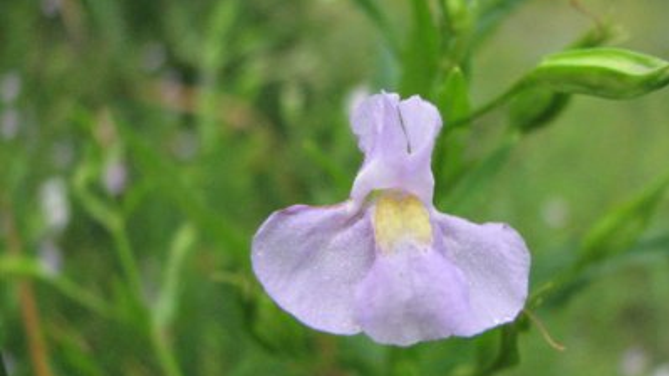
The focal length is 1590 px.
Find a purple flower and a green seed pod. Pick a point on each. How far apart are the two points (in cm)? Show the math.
Purple flower: pixel (393, 245), depth ≈ 13.1 cm
Green seed pod: pixel (606, 73), depth ≈ 13.8 cm
Offset across the image ≈ 2.4 cm
Depth offset = 13.8 - 13.1 = 0.7 cm
Total distance = √(offset across the image² + depth offset²) = √(2.4² + 0.7²) = 2.5 cm
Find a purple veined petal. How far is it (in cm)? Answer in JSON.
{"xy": [316, 262], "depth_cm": 13.0}
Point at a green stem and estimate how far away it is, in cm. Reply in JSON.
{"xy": [165, 348], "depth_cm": 19.4}
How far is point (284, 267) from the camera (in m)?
0.129
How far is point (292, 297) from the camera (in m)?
0.128
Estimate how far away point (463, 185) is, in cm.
16.7
